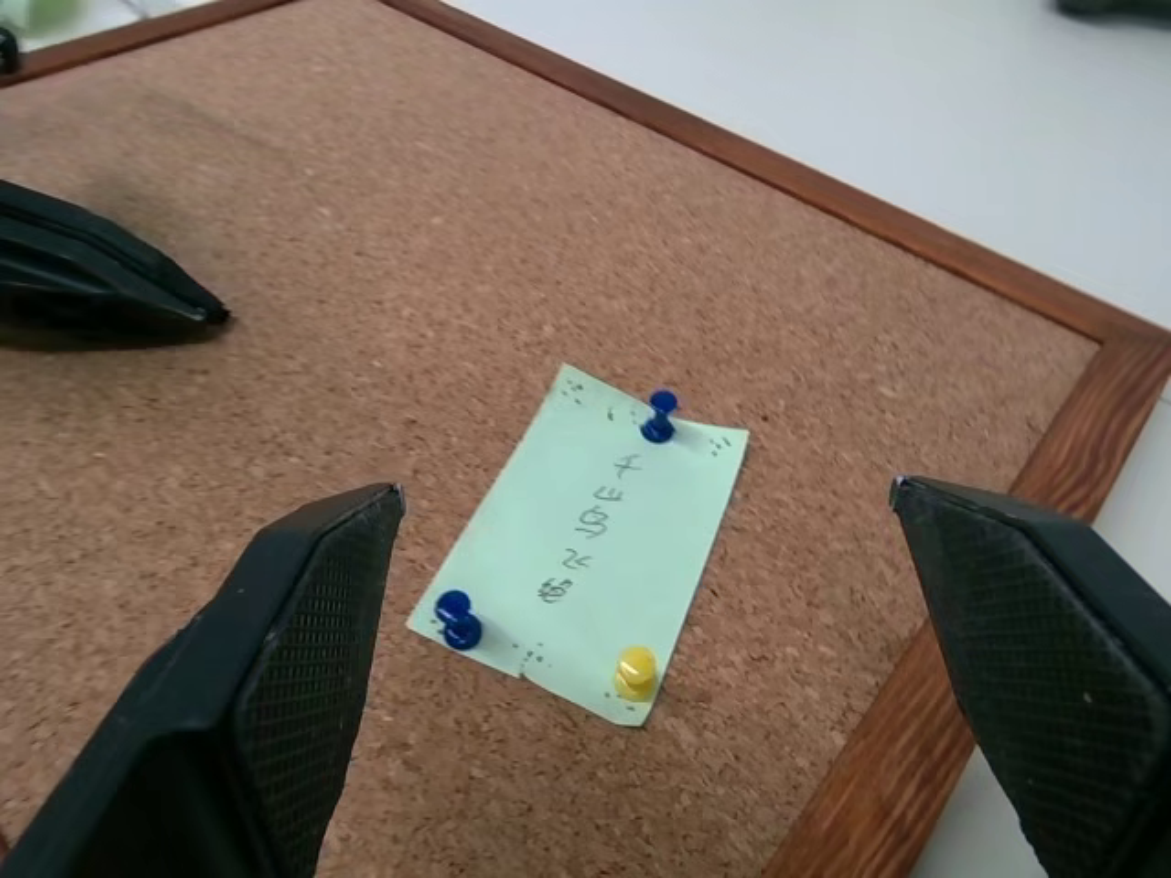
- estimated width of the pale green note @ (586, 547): 5.1 cm
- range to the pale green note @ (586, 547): 15.7 cm
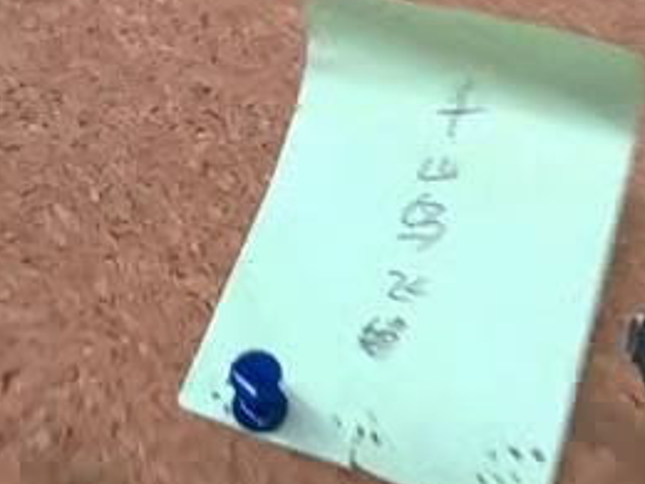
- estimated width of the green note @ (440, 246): 5.2 cm
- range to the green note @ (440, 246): 14.9 cm
